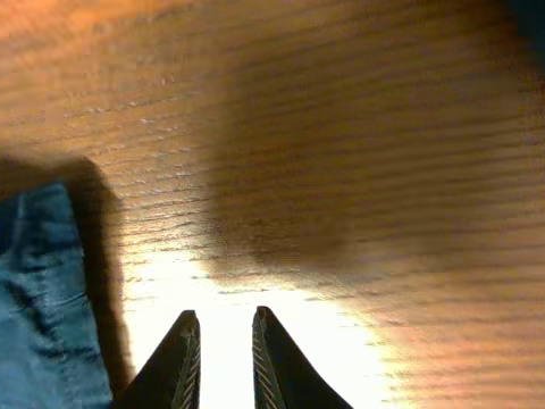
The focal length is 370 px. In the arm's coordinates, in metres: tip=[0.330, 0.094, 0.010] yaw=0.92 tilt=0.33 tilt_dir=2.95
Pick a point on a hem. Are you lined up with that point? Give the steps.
Hem: at (34, 283)
Going straight down, the gripper lands at: (234, 303)
Error right in the picture ≈ -0.064 m
Error up in the picture ≈ 0.005 m
Picture right, in the arm's axes = (cos(yaw), sin(yaw)) = (cos(0.92), sin(0.92)) = (0.606, 0.796)
Picture up, in the arm's axes = (-sin(yaw), cos(yaw)) = (-0.796, 0.606)
Move = error right × picture right + error up × picture up = -0.064 × (0.606, 0.796) + 0.005 × (-0.796, 0.606) = (-0.043, -0.048) m
New position = tip + move = (0.330, 0.094) + (-0.043, -0.048) = (0.287, 0.046) m
Length of the move = √((-0.043)² + (-0.048)²) = 0.064 m
Lined up (within 0.02 m)? 0.064 ≥ 0.02, so no
